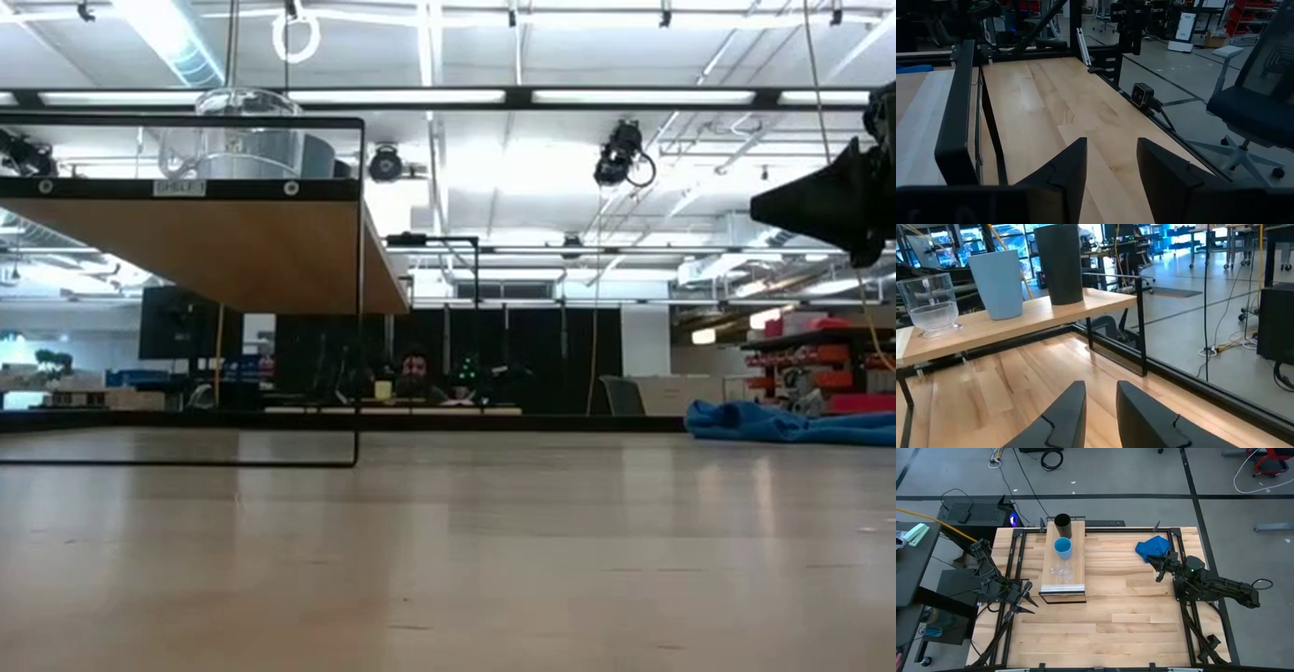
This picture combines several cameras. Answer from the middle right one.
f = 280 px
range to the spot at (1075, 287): 1.6 ft
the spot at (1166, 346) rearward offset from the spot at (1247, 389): 2.4 ft
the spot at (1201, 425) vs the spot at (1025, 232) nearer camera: the spot at (1201, 425)
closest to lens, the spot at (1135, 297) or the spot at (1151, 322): the spot at (1135, 297)
